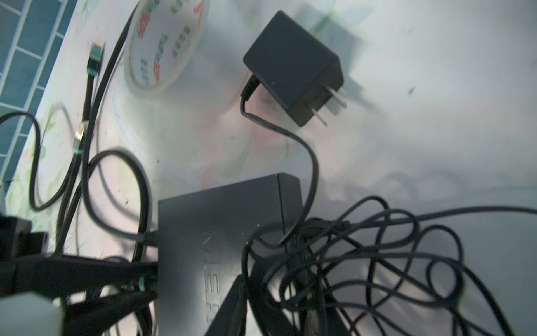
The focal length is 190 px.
Q: If you moved straight from the lens to each object at the same pace, which trip, to the black power adapter or the tape roll, would be slower?
A: the tape roll
Q: Which side edge of the image is the tape roll not close to, right or left?
A: right
Q: If the gripper traveled in a straight line from the camera to each object, which trip would be longer, the tape roll or the black power adapter?
A: the tape roll
Q: A guess about which side of the black power adapter the tape roll is on turned out incorrect. Which side was guessed, right or left?
A: right
